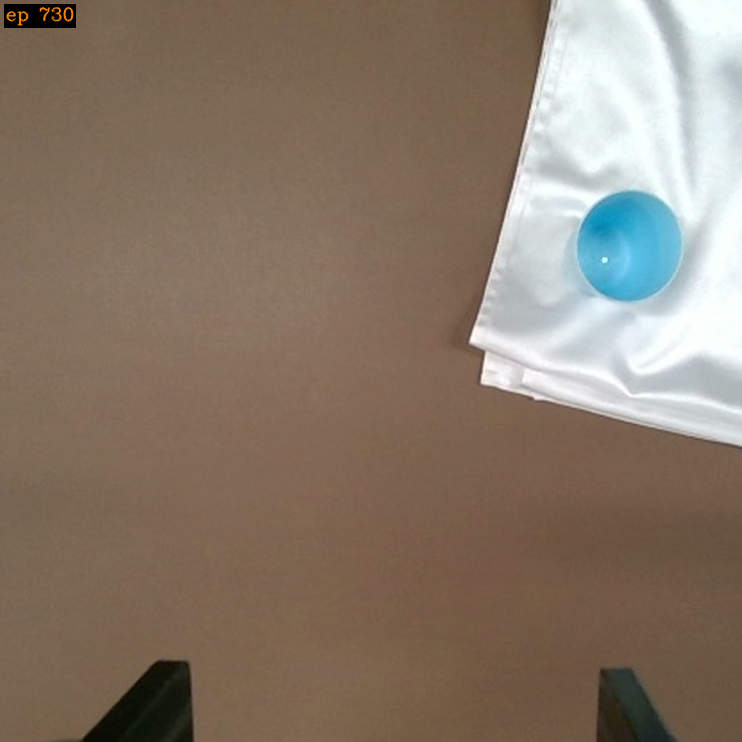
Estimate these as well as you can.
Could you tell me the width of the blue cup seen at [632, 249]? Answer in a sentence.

That'd be about 7.4cm.

